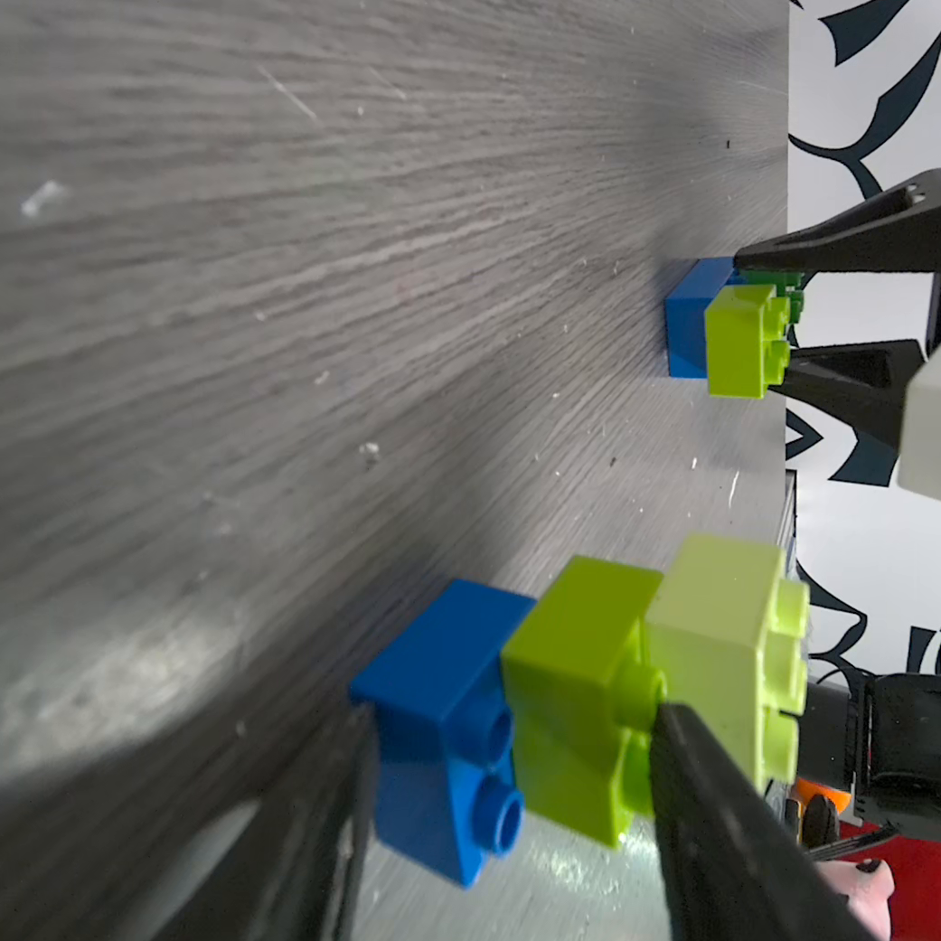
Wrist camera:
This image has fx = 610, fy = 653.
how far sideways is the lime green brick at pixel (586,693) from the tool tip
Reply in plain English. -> Maybe 1.3 cm right.
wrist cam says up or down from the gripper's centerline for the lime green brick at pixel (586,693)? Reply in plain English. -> Shift up, then it points at the lime green brick at pixel (586,693).
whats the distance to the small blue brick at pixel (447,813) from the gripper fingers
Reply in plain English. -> The gap is 1.4 cm.
